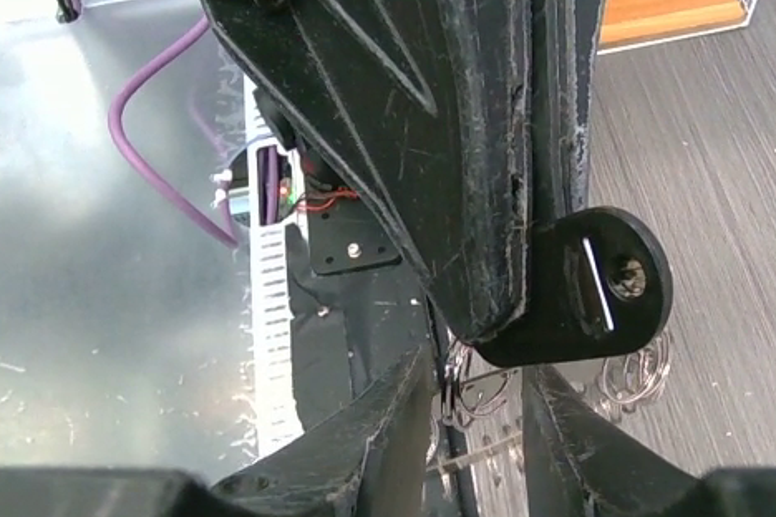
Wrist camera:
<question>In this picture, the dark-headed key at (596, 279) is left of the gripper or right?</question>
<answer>right</answer>
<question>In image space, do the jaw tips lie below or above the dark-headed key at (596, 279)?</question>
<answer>below</answer>
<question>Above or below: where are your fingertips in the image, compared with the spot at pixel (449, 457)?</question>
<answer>above</answer>
